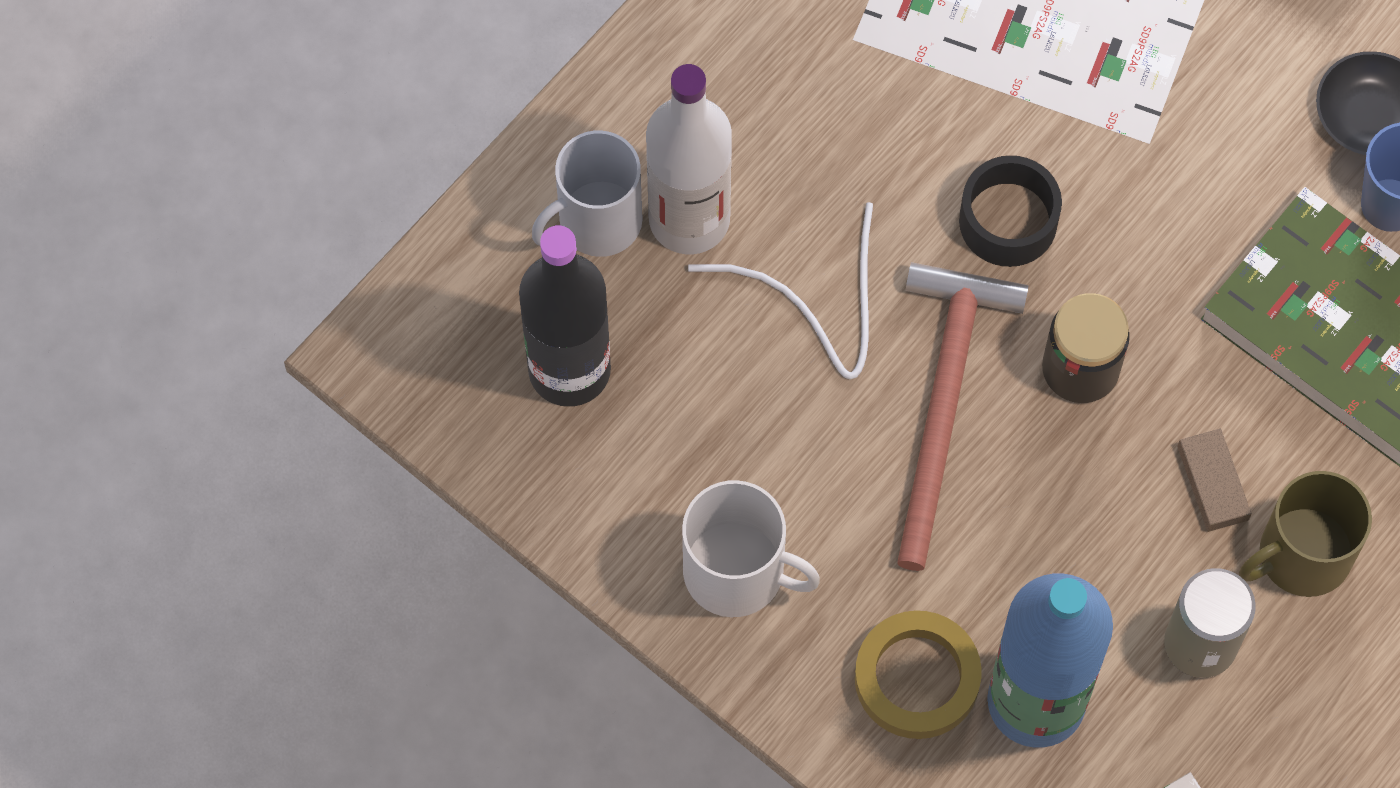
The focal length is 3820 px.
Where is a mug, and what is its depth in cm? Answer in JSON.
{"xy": [597, 193], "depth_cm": 356.3}
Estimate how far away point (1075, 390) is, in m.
3.461
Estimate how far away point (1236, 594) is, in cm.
330.4
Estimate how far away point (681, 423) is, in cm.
348.8
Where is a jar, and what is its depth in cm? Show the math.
Location: (1086, 348)
Endpoints: (1048, 337), (1123, 358)
Size in pixels = √((1123 − 1048)² + (358 − 337)²) = 78 px
True size ≈ 6.9 cm
Distance = focal length × true size ÷ size in pixels = 3820 × 6.9 ÷ 78 = 337.9 cm
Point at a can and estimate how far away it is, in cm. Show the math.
Location: (1209, 622)
Endpoints: (1174, 609), (1244, 637)
Size in pixels = √((1244 − 1174)² + (637 − 609)²) = 75 px
True size ≈ 6.5 cm
Distance = focal length × true size ÷ size in pixels = 3820 × 6.5 ÷ 75 = 331.1 cm
